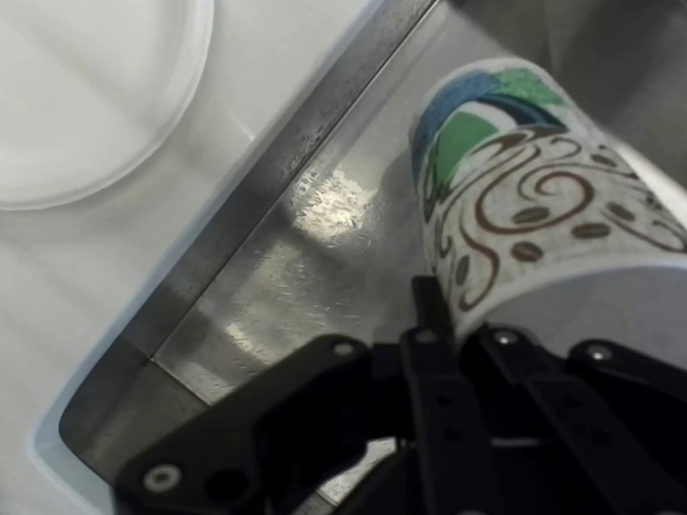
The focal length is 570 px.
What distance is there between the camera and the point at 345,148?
1.274 feet

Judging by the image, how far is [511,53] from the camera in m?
0.394

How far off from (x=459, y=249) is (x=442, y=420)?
0.202 ft

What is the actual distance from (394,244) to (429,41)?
141 millimetres

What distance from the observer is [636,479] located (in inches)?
3.08

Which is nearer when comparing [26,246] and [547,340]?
[547,340]

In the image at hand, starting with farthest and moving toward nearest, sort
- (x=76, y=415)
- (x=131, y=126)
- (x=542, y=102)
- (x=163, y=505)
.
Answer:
(x=76, y=415), (x=131, y=126), (x=542, y=102), (x=163, y=505)

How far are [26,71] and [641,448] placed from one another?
238 millimetres

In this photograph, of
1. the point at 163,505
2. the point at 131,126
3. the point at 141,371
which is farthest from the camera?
the point at 141,371

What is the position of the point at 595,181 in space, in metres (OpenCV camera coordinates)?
(0.062, -0.019, 0.141)

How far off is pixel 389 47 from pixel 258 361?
0.230m

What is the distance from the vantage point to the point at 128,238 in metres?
0.223

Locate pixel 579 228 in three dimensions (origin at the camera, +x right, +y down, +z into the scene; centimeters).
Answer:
(5.3, -0.6, 12.8)

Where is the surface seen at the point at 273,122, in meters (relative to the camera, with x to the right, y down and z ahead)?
(-0.028, -0.053, 0.223)

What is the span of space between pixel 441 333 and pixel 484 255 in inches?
0.85

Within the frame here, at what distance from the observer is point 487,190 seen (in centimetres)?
15.0

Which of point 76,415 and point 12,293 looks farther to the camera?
point 76,415

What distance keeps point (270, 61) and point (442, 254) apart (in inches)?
4.54

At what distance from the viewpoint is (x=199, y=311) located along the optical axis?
1.276ft

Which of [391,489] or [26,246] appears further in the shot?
[26,246]

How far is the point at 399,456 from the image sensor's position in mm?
94

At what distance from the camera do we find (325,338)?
125mm

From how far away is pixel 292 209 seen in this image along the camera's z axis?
0.390m
